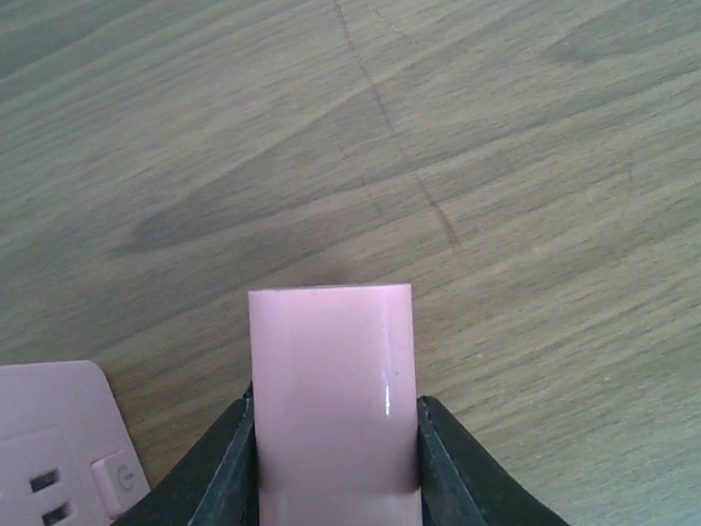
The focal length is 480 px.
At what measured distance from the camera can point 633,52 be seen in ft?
0.414

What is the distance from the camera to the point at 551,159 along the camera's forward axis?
0.122 metres

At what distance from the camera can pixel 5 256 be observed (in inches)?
4.92

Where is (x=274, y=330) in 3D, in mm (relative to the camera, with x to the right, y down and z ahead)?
(-12, 11, 76)

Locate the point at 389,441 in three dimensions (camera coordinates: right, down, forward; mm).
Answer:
(6, 28, 75)

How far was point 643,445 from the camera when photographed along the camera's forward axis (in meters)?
0.111

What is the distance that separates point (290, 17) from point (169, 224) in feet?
0.222

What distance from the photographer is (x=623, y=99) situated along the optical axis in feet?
0.407

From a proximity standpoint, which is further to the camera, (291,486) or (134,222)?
(134,222)

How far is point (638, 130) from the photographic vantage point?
4.83 inches

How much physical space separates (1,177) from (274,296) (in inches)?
4.12

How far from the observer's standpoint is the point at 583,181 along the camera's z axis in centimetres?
12.1

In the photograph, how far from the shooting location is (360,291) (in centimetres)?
7.6

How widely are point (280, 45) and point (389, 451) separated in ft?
0.360

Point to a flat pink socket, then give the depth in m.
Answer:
(16, 447), 0.081 m

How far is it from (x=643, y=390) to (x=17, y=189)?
0.169 meters

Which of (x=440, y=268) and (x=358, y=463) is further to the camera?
(x=440, y=268)

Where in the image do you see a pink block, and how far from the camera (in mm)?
[331, 362], 75 mm
